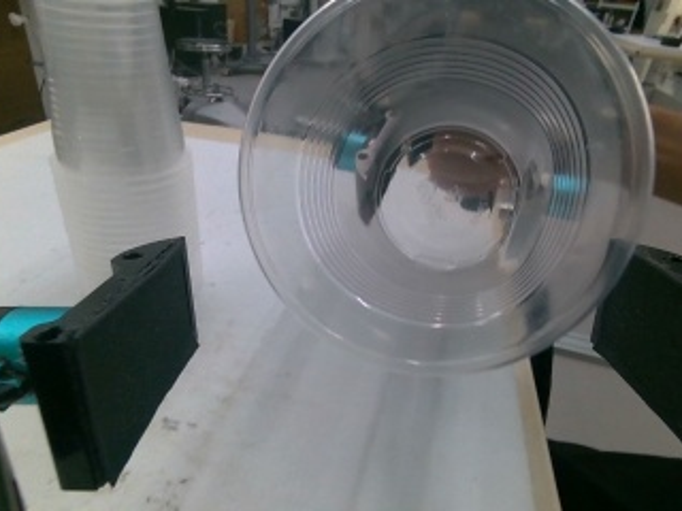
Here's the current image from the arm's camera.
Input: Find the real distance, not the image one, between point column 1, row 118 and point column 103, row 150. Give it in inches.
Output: Close to 105.1 in.
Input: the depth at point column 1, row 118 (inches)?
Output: Depth: 90.7 in.
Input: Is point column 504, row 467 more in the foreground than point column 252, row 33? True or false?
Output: True
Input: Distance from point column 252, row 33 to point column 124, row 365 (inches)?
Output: Around 167.0 in.
